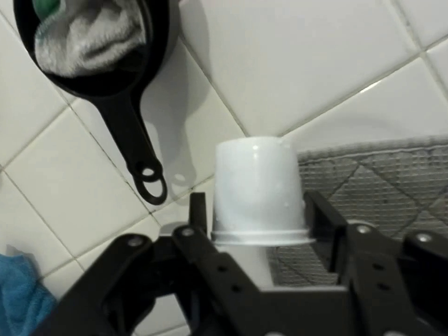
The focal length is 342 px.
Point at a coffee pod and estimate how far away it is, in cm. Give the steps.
Position in the image: (261, 192)
Opposite edges: (255, 137), (261, 245)
Size in the image = √((261 - 255)² + (245 - 137)²) = 108 px
Physical size ≈ 5.0 cm
Distance from the camera = focal length · physical size / size in the image = 342 · 5.0 / 108 = 15.8 cm
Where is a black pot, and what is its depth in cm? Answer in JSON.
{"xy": [113, 89], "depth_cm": 19.6}
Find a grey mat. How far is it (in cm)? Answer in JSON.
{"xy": [397, 200], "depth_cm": 21.9}
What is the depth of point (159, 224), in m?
0.297
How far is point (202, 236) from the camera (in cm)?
12.2
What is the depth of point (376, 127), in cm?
21.5
